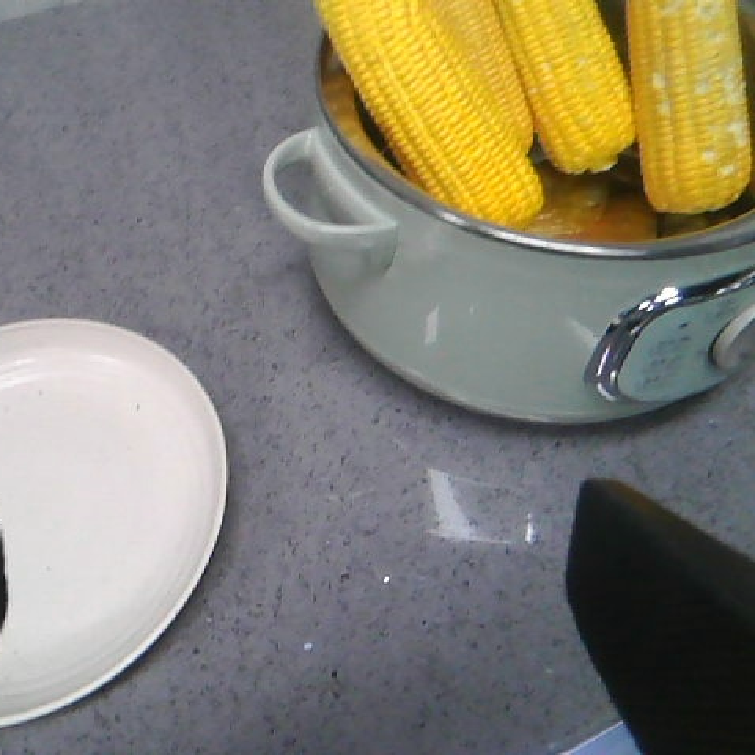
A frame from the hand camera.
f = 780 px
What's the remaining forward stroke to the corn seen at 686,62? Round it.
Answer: The corn seen at 686,62: 0.28 meters.
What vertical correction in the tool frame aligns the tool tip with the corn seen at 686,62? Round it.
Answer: I'd say 0.06 meters up.
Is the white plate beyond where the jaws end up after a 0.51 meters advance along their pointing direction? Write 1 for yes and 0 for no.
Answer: 0
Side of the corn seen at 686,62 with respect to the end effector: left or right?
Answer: My answer: right.
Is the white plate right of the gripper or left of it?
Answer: Left, I think.
